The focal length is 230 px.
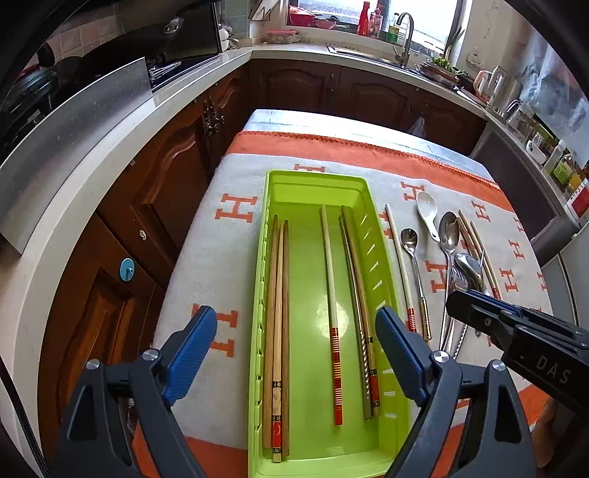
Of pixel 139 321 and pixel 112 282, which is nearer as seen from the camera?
pixel 112 282

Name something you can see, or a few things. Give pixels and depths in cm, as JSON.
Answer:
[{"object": "lime-green tray", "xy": [320, 184], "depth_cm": 25.8}]

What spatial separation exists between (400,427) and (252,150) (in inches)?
15.73

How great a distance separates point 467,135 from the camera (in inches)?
29.34

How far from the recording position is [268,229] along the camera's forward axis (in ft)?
0.763

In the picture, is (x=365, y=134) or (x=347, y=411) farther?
(x=365, y=134)

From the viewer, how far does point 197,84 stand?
341 mm

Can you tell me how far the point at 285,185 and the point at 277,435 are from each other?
258 mm

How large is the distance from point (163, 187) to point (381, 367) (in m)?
0.439

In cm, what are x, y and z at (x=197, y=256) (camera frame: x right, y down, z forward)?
(-10.3, 0.7, 22.9)

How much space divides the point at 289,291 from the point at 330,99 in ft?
2.835

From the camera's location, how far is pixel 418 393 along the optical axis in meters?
0.055

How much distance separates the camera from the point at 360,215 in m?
0.252

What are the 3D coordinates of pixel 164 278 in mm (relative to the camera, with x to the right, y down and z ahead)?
(-261, 59, 403)

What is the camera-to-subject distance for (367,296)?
21.6 centimetres

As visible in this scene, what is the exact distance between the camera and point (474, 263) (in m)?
0.231

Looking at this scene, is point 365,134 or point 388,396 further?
point 365,134

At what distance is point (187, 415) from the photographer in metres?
0.142
